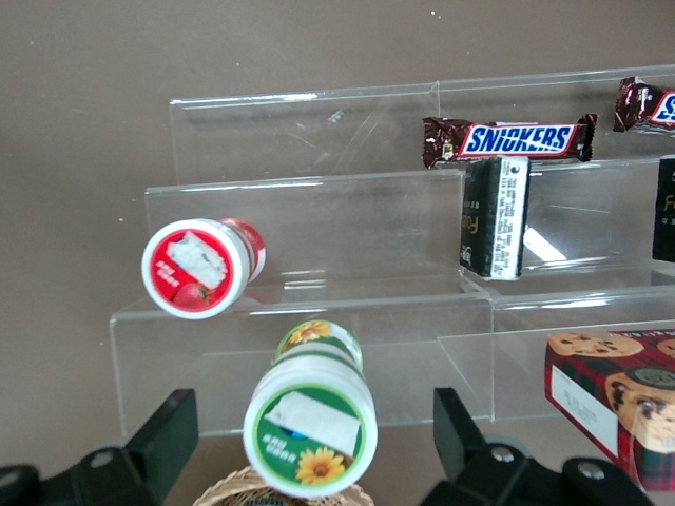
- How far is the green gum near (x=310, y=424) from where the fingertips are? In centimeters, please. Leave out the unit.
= 1.6
